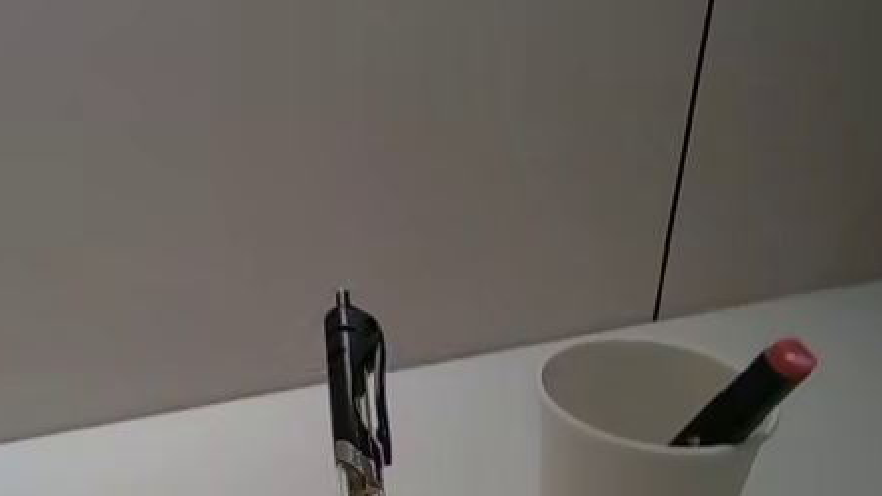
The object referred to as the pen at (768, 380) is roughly 0.05 m long.
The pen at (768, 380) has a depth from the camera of 0.24 m.
